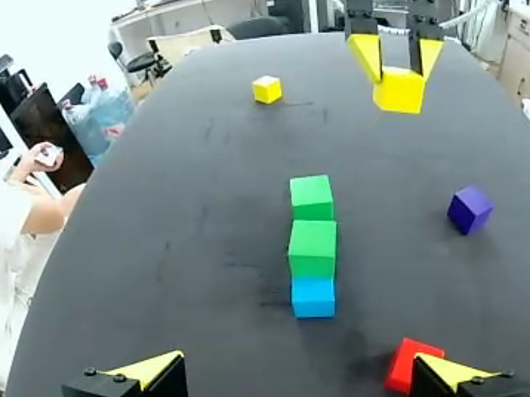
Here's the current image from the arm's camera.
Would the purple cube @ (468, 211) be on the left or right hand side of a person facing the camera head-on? Left.
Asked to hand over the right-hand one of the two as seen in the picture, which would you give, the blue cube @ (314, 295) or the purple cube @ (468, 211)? The purple cube.
